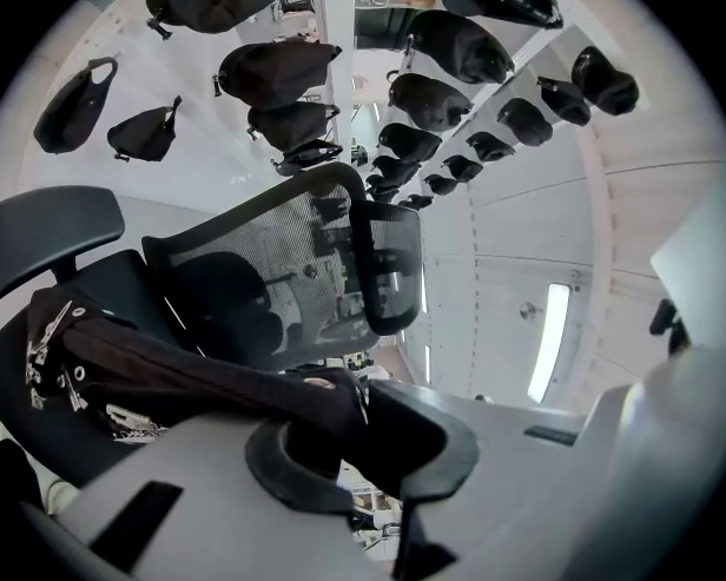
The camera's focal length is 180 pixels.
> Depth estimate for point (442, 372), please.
About 447.2 centimeters from the camera.
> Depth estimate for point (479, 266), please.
About 259.0 centimeters from the camera.
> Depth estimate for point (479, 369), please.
About 287.1 centimeters from the camera.
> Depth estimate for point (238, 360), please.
About 42.5 centimeters from the camera.
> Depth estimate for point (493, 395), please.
About 242.9 centimeters from the camera.
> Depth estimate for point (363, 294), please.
About 50.3 centimeters from the camera.
